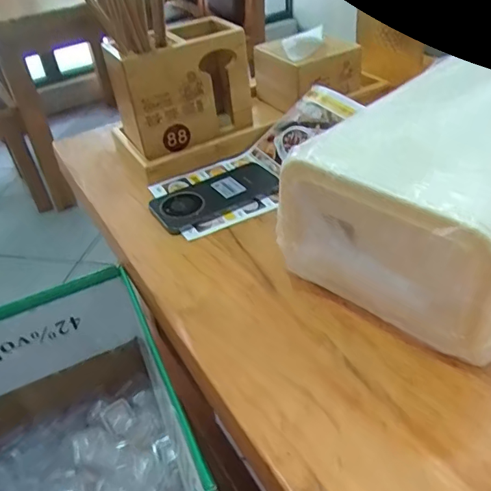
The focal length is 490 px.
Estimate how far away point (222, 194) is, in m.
0.610
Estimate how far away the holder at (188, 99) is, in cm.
68.5
